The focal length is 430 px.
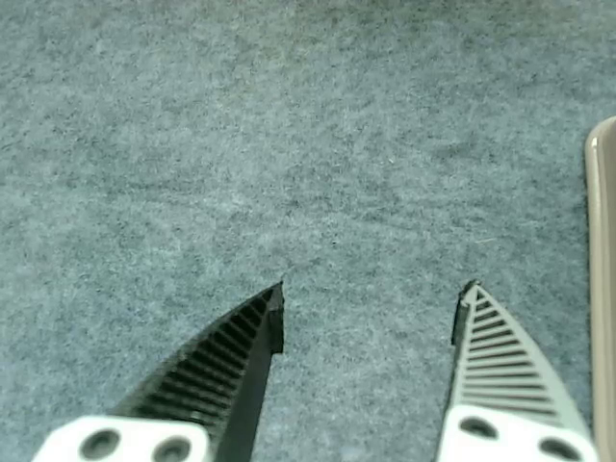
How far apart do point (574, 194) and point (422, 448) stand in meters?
0.11

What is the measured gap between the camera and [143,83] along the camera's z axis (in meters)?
0.21

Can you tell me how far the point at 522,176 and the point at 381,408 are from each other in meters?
0.11

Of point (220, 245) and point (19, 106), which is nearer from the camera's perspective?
point (220, 245)

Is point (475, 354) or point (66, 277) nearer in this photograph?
point (475, 354)

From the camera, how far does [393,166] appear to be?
18.3 centimetres

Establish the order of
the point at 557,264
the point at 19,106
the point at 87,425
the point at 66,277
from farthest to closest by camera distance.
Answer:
the point at 19,106
the point at 66,277
the point at 557,264
the point at 87,425

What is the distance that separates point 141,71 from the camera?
0.22 meters

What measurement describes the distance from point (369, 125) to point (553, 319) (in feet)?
0.34

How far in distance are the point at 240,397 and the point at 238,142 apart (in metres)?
0.13

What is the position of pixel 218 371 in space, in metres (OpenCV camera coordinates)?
(-0.019, 0.030, 0.093)

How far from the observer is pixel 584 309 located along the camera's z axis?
15.5 centimetres

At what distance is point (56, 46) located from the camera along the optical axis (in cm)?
23.1

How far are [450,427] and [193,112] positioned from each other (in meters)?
0.18

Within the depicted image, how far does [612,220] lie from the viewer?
15.9 centimetres

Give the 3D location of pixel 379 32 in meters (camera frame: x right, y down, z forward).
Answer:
(0.035, -0.095, 0.208)

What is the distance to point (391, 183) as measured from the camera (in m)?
0.18

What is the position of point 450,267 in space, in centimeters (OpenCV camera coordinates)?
(5.5, 1.4, 16.6)

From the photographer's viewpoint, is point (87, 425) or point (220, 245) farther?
point (220, 245)

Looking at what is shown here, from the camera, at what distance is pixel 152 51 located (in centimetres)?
22.2

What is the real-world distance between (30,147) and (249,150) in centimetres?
10.9

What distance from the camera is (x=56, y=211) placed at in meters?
0.20

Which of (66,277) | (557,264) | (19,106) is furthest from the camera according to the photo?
(19,106)
